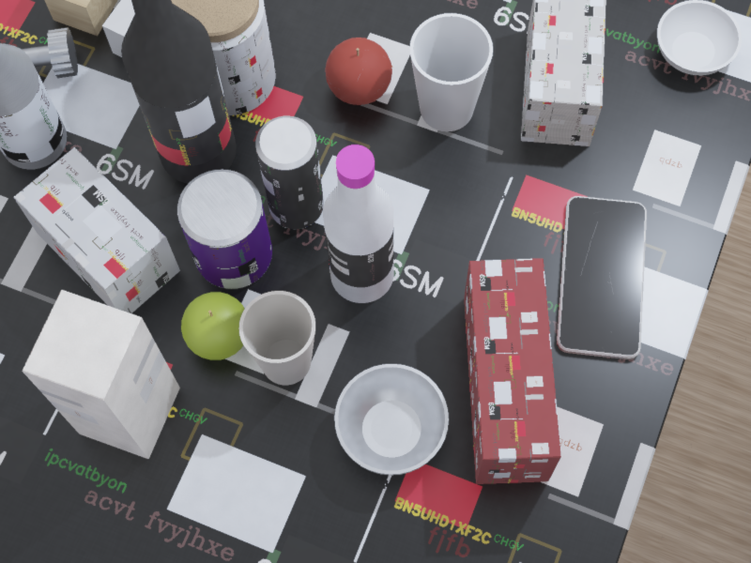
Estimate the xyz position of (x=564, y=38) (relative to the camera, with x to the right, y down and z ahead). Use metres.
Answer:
(0.179, -0.229, 1.189)

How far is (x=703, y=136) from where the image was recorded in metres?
1.240

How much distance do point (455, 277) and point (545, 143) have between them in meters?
0.169

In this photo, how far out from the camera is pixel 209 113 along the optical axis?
44.28 inches

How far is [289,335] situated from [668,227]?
1.236 ft

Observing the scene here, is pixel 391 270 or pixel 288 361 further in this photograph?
pixel 391 270

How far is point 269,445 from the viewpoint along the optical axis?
1.131 metres

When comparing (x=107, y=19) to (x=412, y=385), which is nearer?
(x=412, y=385)

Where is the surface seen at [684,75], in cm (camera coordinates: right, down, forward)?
(31.1, -20.7, 126.5)

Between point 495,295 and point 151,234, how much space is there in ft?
1.014

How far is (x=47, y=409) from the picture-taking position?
1146 mm

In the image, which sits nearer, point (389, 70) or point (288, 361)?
point (288, 361)

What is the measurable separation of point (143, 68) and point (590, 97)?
409mm

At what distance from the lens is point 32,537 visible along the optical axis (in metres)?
1.104

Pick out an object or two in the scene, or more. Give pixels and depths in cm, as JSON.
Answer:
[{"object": "bowl", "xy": [391, 418], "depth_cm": 113.4}, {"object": "box", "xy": [99, 232], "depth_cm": 112.1}]

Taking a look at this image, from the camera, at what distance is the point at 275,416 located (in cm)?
114.1

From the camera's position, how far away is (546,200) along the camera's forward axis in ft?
3.992

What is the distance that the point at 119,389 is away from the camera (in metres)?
0.982
